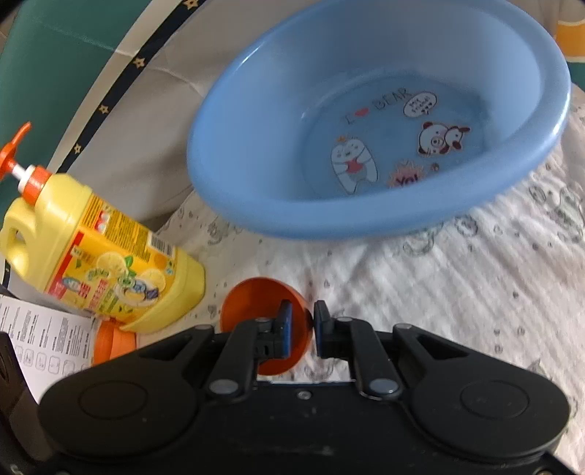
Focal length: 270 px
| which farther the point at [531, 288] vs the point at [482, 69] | The point at [482, 69]. |
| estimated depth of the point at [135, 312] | 243 mm. |
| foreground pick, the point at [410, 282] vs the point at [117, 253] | The point at [410, 282]. |
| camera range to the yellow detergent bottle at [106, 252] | 187 mm. |
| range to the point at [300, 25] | 210 mm. |
